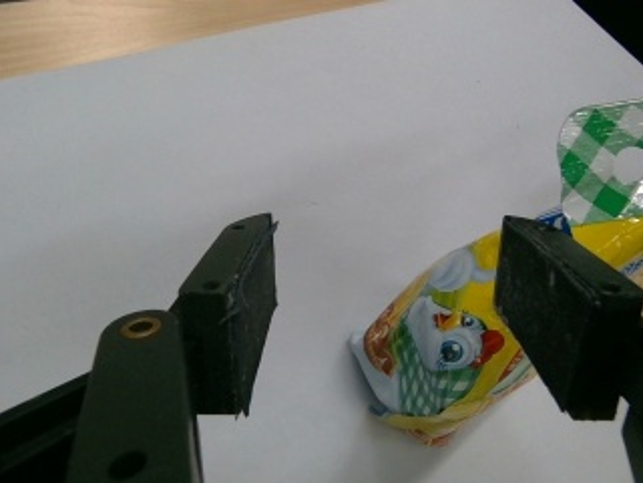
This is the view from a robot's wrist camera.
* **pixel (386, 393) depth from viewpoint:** 8.1 inches
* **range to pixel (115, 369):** 2.5 inches
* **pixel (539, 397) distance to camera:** 10.4 inches
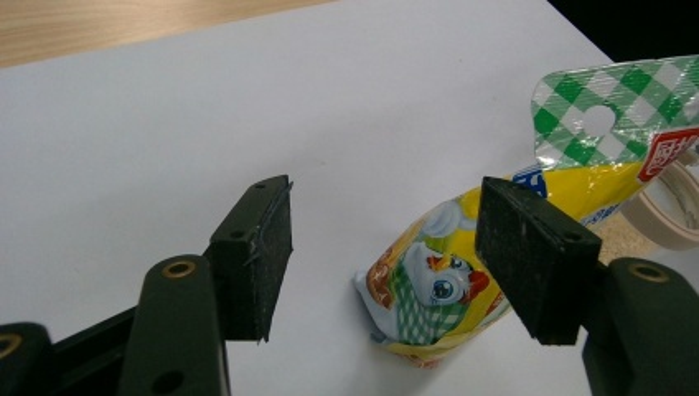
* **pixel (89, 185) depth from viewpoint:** 8.7 inches
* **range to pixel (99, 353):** 2.6 inches
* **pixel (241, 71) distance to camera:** 11.9 inches
